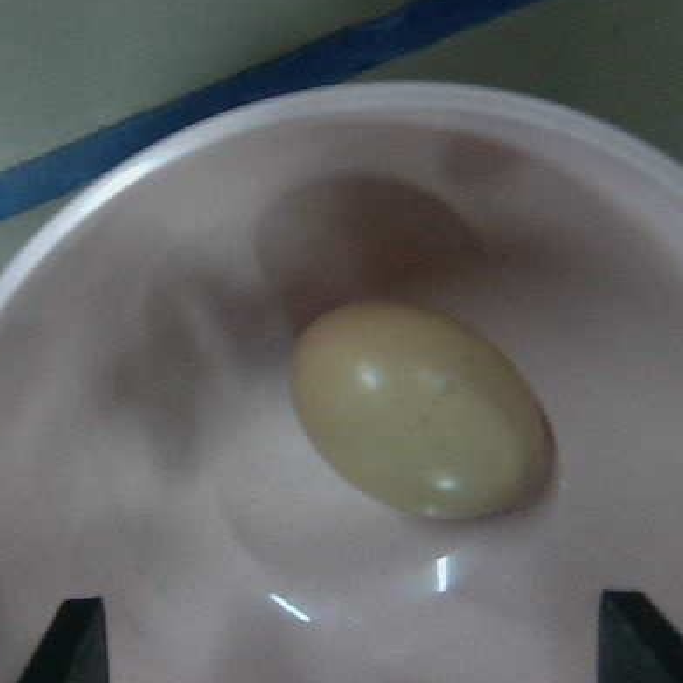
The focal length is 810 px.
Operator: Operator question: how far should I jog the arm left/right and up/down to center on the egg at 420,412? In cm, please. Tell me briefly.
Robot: Approximately 1.5 centimetres right and 4.0 centimetres up.
